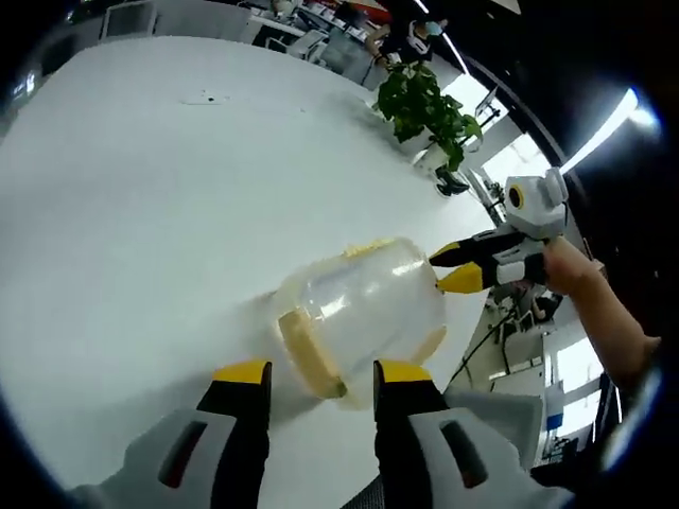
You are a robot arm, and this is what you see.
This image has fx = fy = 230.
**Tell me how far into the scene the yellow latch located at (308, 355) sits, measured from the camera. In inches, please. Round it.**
It's 5 in away.

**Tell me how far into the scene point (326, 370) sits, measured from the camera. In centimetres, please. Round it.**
That's 12 cm.

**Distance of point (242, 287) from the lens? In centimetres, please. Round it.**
19 cm or so.

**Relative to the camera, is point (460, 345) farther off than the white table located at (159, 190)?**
Yep

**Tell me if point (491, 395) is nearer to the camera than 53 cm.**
Yep

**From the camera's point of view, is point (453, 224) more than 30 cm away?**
Yep

